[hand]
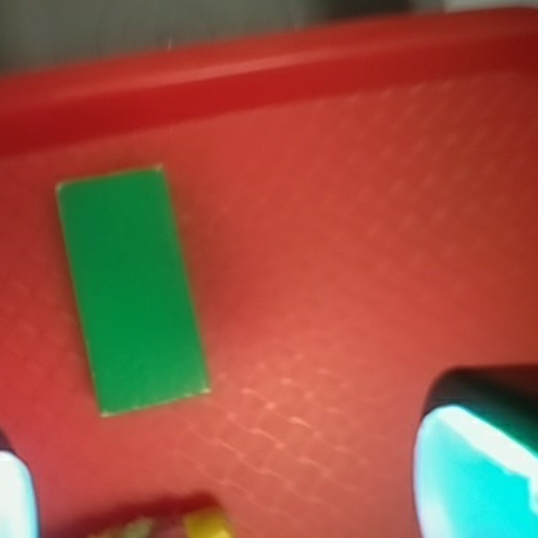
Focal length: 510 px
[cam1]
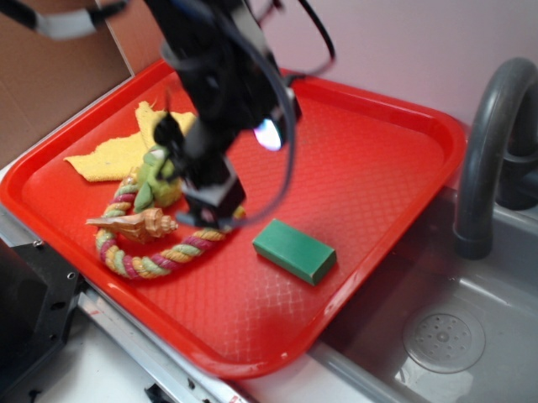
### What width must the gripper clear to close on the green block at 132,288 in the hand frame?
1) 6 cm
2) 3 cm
2

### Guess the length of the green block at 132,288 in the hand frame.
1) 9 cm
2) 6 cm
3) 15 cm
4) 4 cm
2

